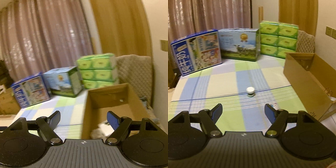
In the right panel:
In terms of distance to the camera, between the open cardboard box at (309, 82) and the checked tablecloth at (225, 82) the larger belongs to the checked tablecloth.
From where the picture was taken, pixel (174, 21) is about 0.877 meters away.
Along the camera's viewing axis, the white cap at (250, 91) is 0.387 meters out.
